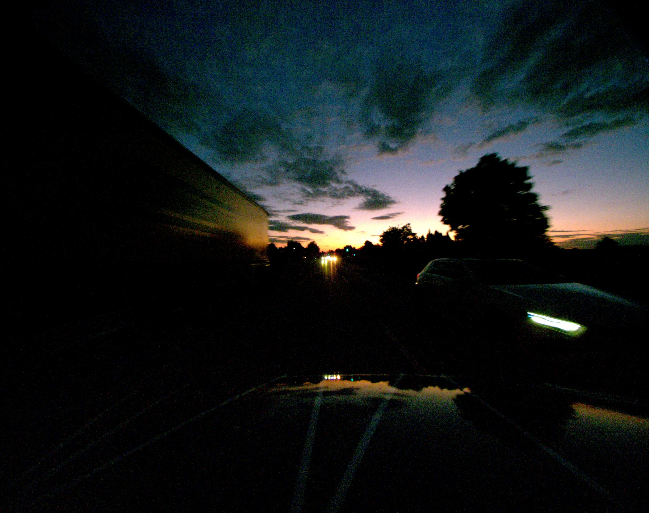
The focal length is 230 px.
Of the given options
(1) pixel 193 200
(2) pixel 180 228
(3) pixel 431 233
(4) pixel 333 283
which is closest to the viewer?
(2) pixel 180 228

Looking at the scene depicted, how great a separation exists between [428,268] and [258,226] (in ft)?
25.2

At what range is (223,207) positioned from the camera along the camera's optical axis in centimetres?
693

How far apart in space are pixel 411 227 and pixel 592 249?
63.6 metres

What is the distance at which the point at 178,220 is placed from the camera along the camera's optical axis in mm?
4813

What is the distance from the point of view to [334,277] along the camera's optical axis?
1708cm

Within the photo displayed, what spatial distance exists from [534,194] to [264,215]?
1163 inches

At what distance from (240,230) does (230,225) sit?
0.89 metres

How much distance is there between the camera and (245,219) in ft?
28.8

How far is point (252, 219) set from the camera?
968 centimetres

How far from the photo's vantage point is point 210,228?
6.15m

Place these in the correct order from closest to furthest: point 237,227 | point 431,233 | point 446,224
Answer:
1. point 237,227
2. point 446,224
3. point 431,233

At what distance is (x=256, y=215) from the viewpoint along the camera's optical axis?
10.2 meters

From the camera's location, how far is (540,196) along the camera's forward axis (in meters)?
25.3

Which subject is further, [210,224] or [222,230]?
[222,230]

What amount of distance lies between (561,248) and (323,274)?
7783 cm

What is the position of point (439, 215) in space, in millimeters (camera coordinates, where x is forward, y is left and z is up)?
(31907, -15916, 6149)

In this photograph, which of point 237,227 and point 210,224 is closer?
point 210,224

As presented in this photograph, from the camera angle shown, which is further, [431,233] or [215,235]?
[431,233]

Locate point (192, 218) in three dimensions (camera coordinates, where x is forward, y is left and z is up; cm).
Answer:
(531, 310, 95)

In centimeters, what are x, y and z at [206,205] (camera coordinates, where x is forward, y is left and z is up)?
(592, 310, 138)

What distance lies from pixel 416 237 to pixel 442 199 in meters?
30.6

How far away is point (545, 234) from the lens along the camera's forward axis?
24093mm
